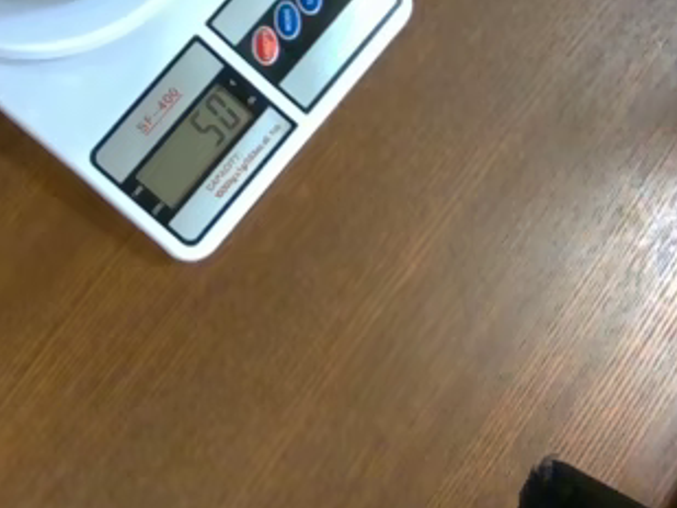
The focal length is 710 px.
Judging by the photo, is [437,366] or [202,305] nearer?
[202,305]

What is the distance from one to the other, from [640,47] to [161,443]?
0.910 ft

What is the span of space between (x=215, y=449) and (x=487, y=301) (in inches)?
5.18

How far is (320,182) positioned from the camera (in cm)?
31.1

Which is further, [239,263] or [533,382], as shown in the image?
[533,382]

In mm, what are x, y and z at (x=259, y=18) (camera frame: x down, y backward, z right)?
(-97, -292, -33)

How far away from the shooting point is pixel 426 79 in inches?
12.87

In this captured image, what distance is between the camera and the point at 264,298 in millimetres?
300

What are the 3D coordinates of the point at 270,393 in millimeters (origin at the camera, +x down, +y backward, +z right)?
(58, -297, -29)

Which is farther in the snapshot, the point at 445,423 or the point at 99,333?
the point at 445,423

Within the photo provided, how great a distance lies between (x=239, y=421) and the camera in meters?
0.292

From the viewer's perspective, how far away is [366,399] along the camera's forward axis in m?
0.306

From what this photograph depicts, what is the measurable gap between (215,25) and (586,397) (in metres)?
0.221

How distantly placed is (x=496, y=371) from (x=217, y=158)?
0.148 metres

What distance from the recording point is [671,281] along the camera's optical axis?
1.125 feet

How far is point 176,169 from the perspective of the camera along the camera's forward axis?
279 millimetres

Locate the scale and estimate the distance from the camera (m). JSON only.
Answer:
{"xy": [156, 55], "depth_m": 0.277}

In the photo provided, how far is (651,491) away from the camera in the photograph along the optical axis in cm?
33.1
